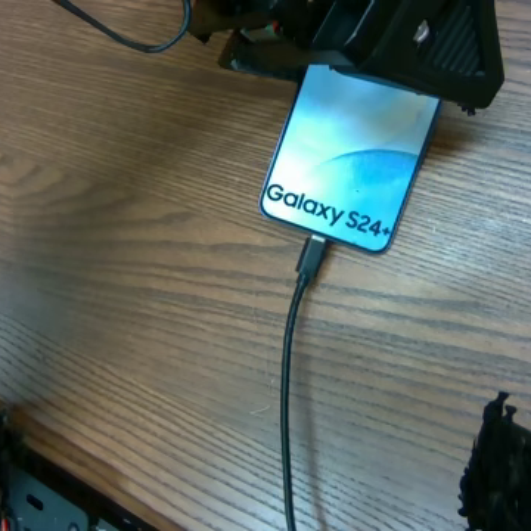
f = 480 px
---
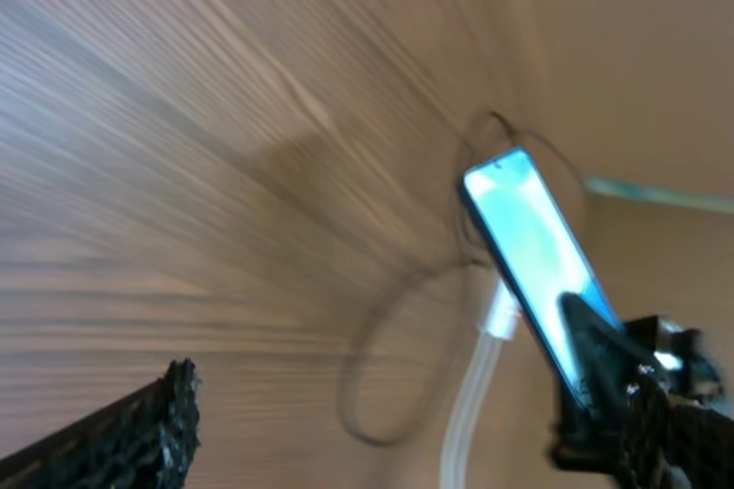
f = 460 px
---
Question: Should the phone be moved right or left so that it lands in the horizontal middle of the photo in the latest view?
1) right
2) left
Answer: 2

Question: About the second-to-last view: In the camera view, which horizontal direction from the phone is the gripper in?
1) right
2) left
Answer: 2

